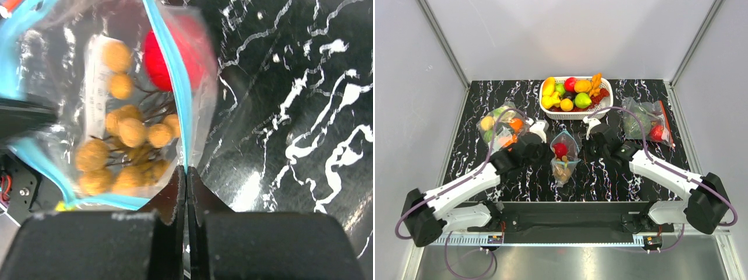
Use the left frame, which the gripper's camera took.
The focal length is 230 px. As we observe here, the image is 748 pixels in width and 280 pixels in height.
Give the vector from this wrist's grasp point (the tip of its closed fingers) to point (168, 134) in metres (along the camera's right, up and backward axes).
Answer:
(-0.015, 0.027, -0.046)

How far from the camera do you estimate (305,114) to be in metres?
0.234

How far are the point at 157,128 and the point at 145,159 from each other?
0.113 feet

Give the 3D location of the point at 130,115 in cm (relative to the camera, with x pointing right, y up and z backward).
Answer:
(-4.8, 2.2, -18.6)

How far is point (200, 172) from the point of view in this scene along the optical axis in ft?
0.919

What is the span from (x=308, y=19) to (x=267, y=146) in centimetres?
13.4

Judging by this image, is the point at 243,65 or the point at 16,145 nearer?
the point at 16,145

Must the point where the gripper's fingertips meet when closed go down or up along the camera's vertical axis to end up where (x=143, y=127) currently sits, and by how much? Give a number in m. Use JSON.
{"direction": "up", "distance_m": 0.032}

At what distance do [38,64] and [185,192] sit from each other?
0.376 meters

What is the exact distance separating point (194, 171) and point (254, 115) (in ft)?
0.474

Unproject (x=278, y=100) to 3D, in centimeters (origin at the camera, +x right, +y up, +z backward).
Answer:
(9.5, 4.5, -24.2)

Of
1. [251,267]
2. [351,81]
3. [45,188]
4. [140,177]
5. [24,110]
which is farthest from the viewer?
[45,188]

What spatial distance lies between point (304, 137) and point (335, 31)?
0.106m

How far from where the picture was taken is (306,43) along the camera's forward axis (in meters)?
0.227

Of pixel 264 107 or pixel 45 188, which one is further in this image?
pixel 45 188

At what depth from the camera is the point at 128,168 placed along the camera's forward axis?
196 millimetres

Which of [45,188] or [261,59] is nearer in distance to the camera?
[261,59]

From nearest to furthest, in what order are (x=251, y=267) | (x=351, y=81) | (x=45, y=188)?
(x=251, y=267), (x=351, y=81), (x=45, y=188)

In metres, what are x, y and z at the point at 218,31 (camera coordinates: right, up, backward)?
(0.033, 0.126, -0.256)

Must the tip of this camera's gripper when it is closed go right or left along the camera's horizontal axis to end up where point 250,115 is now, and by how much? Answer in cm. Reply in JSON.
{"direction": "right", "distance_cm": 7.0}

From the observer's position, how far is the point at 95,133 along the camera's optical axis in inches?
7.44

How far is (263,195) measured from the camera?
257 millimetres

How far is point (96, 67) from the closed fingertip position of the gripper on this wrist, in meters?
0.115

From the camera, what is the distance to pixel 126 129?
174 millimetres

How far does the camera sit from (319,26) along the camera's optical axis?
22.2 centimetres

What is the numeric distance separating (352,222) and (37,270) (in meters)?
0.280

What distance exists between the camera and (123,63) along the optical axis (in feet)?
0.634
